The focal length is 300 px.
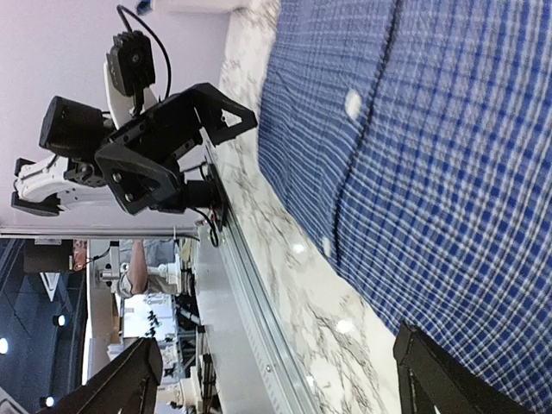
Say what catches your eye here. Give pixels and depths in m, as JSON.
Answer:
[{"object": "shirt", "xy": [448, 129], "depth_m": 0.094}]

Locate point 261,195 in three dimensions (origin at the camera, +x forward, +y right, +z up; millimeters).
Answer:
(373, -9, 12)

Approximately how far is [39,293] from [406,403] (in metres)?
5.604

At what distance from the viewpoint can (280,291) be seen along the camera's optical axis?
315 mm

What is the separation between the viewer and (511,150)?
7.2 cm

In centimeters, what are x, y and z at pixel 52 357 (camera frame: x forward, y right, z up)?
(347.7, -350.4, -246.1)

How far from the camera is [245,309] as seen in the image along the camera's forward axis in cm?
44.0

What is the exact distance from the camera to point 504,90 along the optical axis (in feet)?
0.226

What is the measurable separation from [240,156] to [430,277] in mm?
388

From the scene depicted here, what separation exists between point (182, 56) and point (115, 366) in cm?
71.8

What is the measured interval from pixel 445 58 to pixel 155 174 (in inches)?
7.70

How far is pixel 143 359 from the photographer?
3.15 inches

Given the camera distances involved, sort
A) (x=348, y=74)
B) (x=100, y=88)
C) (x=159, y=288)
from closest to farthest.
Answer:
(x=348, y=74), (x=100, y=88), (x=159, y=288)

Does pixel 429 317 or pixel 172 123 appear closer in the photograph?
pixel 429 317

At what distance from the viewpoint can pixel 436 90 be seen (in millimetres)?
94

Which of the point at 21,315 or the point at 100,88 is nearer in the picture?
the point at 100,88

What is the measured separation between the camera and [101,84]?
2.020 feet

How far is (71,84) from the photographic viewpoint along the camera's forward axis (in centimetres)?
58.7
